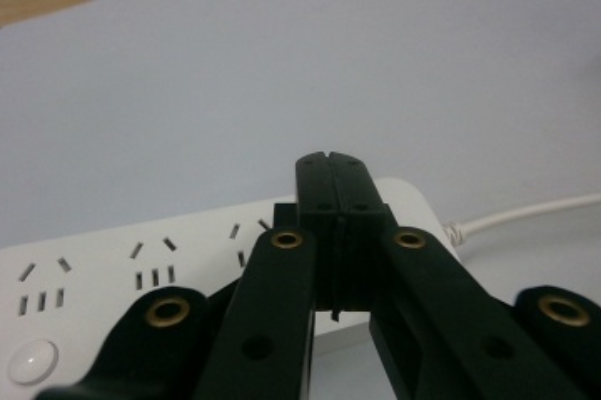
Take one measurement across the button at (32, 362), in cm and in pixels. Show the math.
Real size: about 1.6 cm
Edges: (9, 362), (55, 362)
Size in pixels = 55 - 9 = 46 px
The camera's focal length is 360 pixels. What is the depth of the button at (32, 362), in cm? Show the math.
Depth = focal length * real size / size in pixels = 360 * 1.6 / 46 = 12.5 cm
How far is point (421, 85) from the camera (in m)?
0.289
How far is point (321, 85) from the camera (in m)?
0.281
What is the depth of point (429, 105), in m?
0.274
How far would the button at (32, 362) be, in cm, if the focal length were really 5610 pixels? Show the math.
Depth = focal length * real size / size in pixels = 5610 * 1.6 / 46 = 195.1 cm
